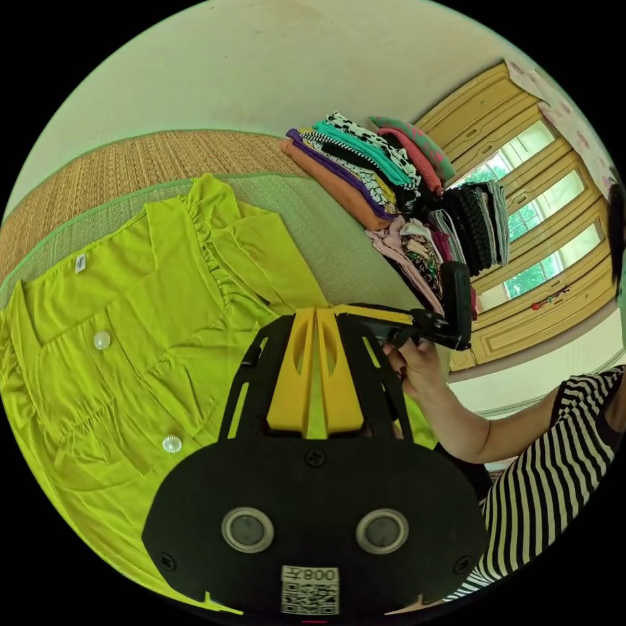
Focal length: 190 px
Input: Need depth of the surface at 330,182 from the camera. Give it in centimeters.
Output: 61.4 cm
Input: Please determine how far apart the surface at 193,313 and the surface at 167,378 are. Give it in centimeters.
Output: 10.8 cm
Input: Tell me the distance from the viewpoint to the surface at 165,234. Give it in centimeters.
Output: 26.5 cm
Input: Estimate the distance between the camera and the surface at 151,300. Give it in centimeters.
Output: 22.7 cm
Input: Is it the surface at 167,378 or the surface at 402,288 that's closer to the camera?
Output: The surface at 167,378
Input: Please determine how far apart the surface at 330,182 and the surface at 165,234 are. Give it in centimeters.
Output: 60.2 cm
Input: whats closer to the camera the surface at 299,158 or the surface at 193,313
Output: The surface at 193,313
